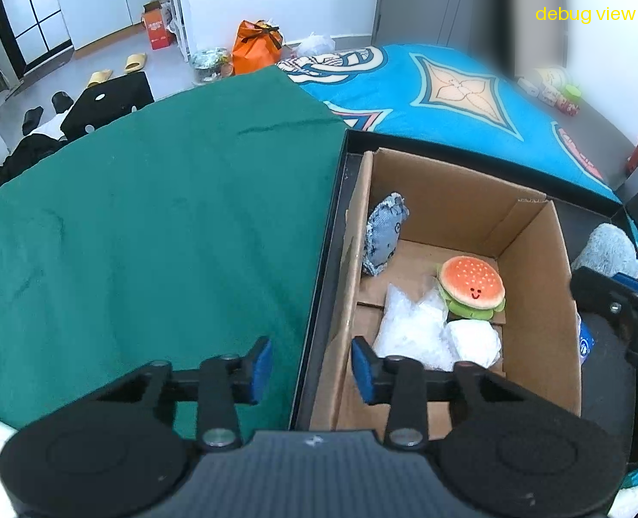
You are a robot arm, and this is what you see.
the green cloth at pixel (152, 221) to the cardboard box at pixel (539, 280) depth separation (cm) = 9.7
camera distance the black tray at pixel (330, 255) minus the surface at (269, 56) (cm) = -76.1
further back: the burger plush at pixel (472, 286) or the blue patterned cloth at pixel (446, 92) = blue patterned cloth
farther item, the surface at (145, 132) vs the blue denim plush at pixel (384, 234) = surface at (145, 132)
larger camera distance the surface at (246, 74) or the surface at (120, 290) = surface at (246, 74)
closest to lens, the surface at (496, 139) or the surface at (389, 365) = surface at (389, 365)
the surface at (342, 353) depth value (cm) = 13.5
